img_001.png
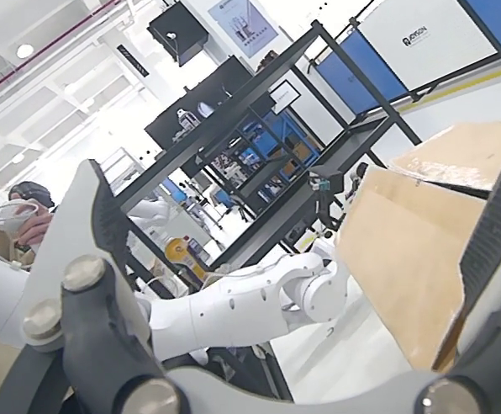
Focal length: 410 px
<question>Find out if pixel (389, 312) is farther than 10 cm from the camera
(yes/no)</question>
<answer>yes</answer>
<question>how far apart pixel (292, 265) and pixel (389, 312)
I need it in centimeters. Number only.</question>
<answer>35.2</answer>
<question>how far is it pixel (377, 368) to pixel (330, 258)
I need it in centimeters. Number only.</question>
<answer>16.6</answer>
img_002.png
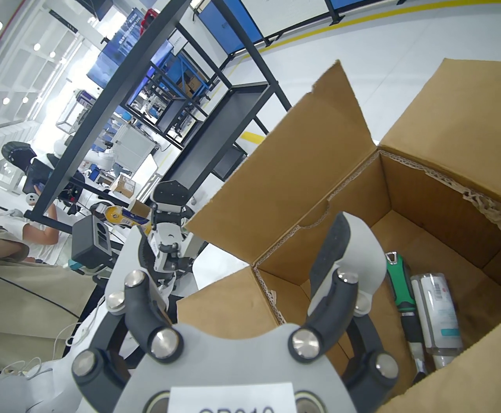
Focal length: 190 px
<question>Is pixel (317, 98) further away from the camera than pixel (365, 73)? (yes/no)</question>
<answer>no</answer>
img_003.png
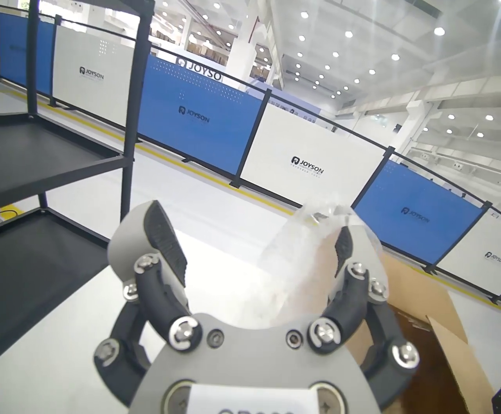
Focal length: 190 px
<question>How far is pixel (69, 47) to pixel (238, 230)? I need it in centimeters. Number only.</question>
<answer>304.7</answer>
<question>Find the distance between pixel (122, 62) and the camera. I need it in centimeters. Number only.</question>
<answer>203.3</answer>
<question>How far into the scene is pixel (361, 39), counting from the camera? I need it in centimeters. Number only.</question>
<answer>402.2</answer>
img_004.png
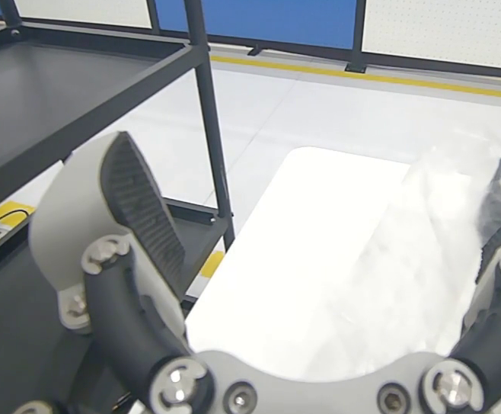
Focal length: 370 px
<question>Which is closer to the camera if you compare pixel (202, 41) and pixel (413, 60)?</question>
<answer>pixel (202, 41)</answer>
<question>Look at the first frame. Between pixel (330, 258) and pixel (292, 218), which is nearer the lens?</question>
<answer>pixel (330, 258)</answer>
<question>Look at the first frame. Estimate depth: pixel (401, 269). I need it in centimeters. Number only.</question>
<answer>33.5</answer>
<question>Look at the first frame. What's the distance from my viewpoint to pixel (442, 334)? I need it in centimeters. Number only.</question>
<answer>25.3</answer>
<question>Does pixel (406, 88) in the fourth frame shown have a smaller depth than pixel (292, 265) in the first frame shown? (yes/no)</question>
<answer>no</answer>
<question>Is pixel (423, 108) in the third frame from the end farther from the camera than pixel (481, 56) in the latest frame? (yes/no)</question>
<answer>no</answer>
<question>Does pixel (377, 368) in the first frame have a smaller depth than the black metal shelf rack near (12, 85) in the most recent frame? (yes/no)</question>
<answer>no</answer>
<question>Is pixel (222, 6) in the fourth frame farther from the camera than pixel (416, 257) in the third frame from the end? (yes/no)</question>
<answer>yes</answer>
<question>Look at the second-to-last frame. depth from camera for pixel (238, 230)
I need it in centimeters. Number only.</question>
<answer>169.3</answer>
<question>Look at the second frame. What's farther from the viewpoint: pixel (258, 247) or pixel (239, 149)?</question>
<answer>pixel (239, 149)</answer>
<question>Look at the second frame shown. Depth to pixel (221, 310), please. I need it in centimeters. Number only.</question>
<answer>25.0</answer>
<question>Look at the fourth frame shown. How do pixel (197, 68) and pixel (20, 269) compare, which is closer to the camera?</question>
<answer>pixel (197, 68)</answer>
